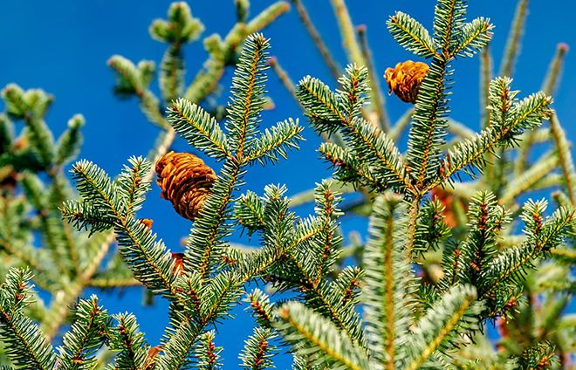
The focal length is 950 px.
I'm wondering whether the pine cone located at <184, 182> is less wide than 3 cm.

No

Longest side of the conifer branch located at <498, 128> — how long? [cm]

10.4 cm

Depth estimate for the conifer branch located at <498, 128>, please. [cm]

67.0 cm

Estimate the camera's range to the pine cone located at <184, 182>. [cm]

69.5 cm

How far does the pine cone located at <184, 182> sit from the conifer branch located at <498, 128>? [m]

0.229 m

